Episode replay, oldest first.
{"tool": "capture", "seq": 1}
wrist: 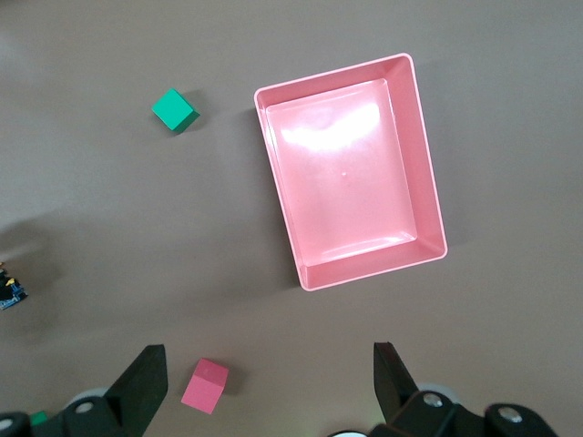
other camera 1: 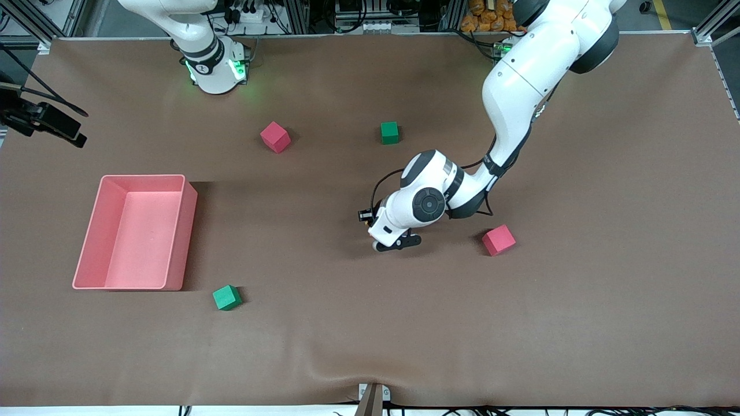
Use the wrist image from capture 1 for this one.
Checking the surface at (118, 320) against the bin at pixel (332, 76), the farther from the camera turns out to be the surface at (118, 320).
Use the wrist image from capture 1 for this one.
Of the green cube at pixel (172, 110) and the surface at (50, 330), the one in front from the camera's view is the green cube at pixel (172, 110).
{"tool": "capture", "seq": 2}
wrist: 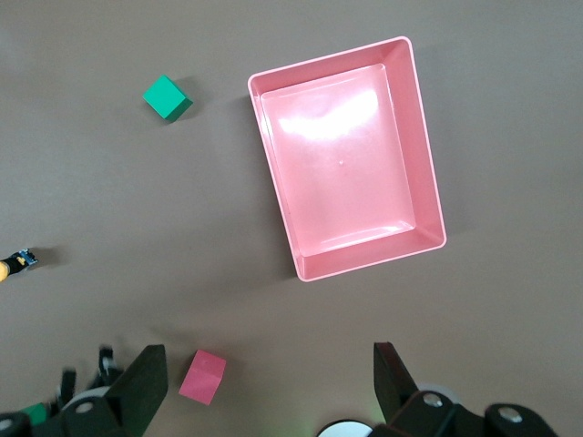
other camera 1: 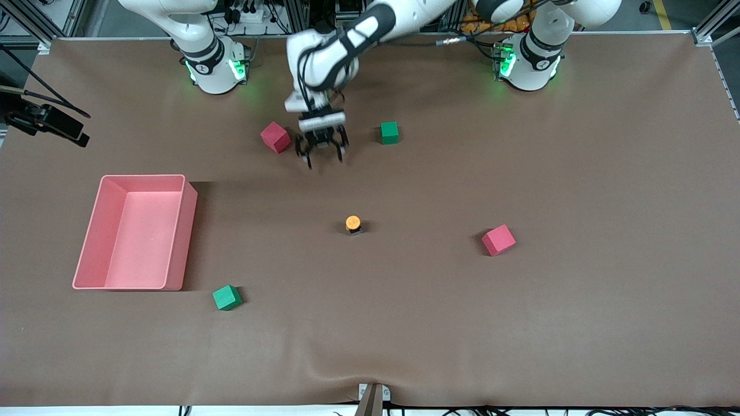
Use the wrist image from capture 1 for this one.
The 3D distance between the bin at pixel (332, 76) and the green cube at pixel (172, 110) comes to 10 inches.
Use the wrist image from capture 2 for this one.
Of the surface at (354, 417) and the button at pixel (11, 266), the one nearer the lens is the button at pixel (11, 266).
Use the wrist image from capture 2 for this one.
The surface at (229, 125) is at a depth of 24 inches.
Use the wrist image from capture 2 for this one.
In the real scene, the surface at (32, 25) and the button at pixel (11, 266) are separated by 16 inches, point to point.
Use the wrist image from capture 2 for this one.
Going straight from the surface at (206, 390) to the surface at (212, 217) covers 12 inches.
